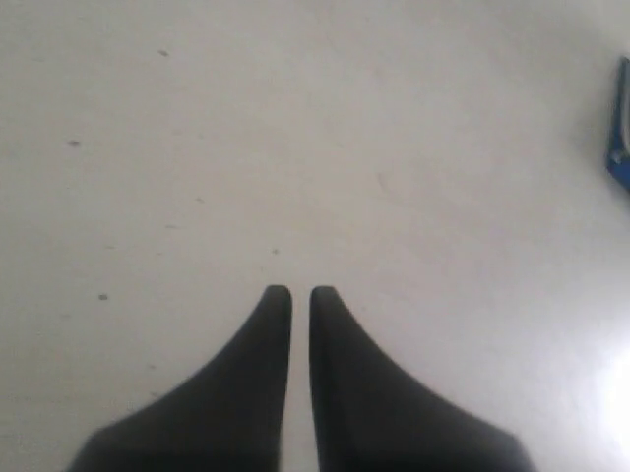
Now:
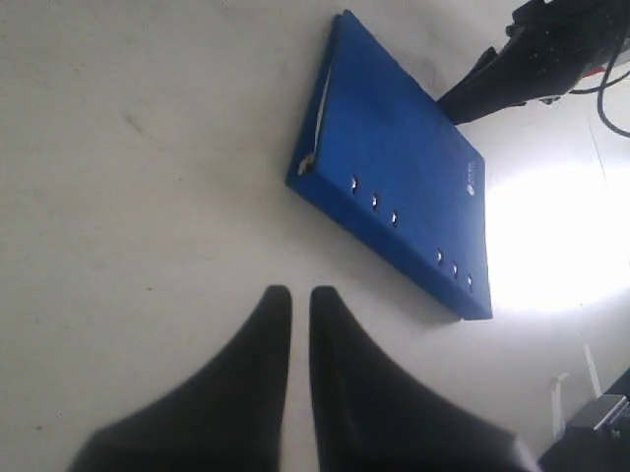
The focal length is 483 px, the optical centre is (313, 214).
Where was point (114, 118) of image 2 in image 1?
[357, 162]
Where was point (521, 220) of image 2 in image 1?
out of view
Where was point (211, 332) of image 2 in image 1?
[397, 353]
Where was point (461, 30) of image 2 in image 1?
out of view
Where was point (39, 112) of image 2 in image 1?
[312, 147]
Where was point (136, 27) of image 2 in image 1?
[384, 97]
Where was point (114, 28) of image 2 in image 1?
[369, 96]
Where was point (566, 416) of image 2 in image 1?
out of view
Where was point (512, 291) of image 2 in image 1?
out of view
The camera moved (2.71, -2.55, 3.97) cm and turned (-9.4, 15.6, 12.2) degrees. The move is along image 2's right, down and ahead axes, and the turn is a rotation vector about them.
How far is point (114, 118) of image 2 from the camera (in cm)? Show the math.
In image 1: (357, 162)
Lens distortion: small
Corrected for the turn = (357, 162) rotated by (9.4, -15.6, -12.2) degrees = (203, 84)
Parallax in x = 203 − 114 = 89 px
Pixels from centre = 203 − 313 = -110 px
Depth = (focal length × move right − pixels from centre × move ahead) / parallax = (483 × 2.71 − (-110) × 3.97) / 89 = (1308.93 − (-436.7)) / 89 = 1745.63 / 89 = 19.6 cm
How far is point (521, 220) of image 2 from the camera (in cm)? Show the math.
In image 1: out of view, so can't triangulate
Depth ≈ 44.5 cm
